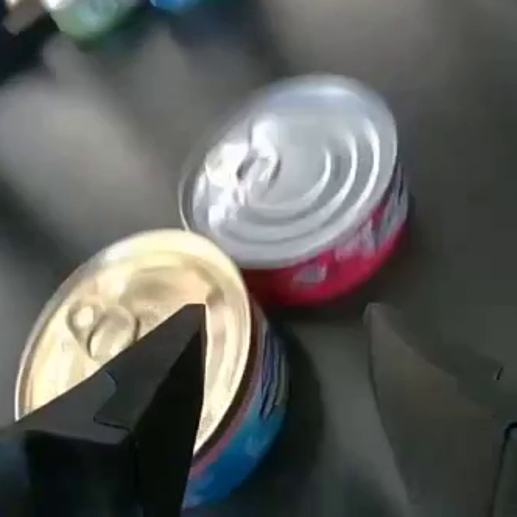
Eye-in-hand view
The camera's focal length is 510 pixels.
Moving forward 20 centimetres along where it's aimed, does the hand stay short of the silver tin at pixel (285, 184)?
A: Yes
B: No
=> B
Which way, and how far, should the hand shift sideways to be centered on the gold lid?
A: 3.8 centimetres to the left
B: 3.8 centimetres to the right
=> A
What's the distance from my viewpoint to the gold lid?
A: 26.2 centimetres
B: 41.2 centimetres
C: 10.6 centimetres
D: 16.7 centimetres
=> D
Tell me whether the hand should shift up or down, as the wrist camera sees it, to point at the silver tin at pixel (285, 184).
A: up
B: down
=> A
